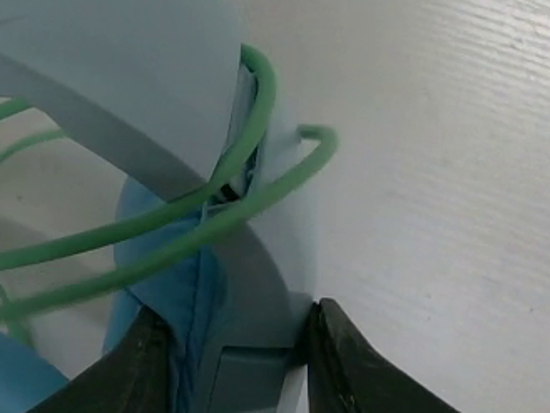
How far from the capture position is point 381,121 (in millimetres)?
234

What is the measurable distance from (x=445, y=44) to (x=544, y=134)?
0.149ft

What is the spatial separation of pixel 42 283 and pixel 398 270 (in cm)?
15.0

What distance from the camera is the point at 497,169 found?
0.23 m

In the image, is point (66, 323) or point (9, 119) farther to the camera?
point (66, 323)

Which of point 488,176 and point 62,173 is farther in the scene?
point 62,173

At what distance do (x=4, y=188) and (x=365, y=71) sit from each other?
154 millimetres

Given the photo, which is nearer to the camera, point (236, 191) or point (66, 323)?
point (236, 191)

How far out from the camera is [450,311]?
0.25 m

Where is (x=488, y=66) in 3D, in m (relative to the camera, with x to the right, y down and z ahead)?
(0.071, -0.047, 0.222)

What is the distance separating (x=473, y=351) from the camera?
0.826ft

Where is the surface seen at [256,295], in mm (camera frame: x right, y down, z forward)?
(-3, 16, 120)

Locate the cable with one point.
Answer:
(42, 254)

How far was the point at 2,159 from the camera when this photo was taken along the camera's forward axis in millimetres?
265

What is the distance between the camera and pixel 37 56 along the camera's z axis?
83mm

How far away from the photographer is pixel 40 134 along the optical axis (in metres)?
0.26

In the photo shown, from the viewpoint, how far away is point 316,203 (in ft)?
0.81
